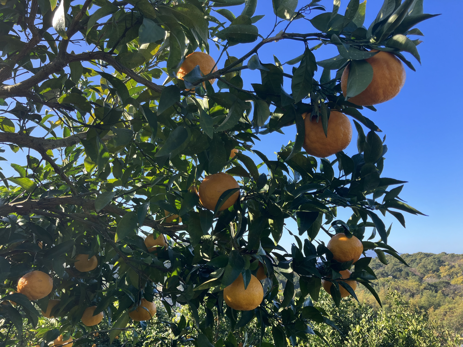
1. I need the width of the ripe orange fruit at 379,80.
~9 cm
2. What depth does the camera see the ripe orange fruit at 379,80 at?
~48 cm
